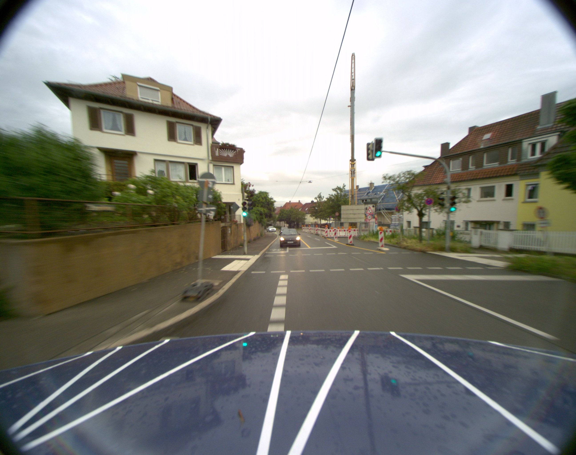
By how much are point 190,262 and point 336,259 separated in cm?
669

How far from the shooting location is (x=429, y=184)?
20.8 m

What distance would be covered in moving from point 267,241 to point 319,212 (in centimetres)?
2469

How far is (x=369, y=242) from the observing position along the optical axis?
749 inches

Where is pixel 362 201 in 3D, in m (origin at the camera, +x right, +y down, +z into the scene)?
(15.68, -6.11, 43.20)

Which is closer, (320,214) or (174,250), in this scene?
(174,250)

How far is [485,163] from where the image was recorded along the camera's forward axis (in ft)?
58.7

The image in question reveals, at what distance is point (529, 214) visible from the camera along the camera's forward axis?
50.3 ft

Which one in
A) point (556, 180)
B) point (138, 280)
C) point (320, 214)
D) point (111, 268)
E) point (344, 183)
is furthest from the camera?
point (320, 214)

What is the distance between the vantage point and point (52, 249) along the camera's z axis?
3.46 metres

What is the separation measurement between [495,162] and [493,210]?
163 inches

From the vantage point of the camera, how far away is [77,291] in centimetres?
386

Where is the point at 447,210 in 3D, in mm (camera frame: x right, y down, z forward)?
(9552, -1184, 12236)

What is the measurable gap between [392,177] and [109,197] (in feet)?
46.5

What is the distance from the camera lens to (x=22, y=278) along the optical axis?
10.4ft

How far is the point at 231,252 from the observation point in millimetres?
13371

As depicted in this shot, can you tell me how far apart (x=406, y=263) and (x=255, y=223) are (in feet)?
60.7

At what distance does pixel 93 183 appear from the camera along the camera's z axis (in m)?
4.51

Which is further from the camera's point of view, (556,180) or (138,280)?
(556,180)

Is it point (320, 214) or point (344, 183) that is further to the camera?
point (320, 214)

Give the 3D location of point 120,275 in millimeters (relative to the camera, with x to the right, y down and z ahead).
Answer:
(-4007, 1078, 4796)

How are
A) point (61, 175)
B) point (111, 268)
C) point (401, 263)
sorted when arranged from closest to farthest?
point (61, 175) → point (111, 268) → point (401, 263)

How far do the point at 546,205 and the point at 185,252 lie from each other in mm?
20162
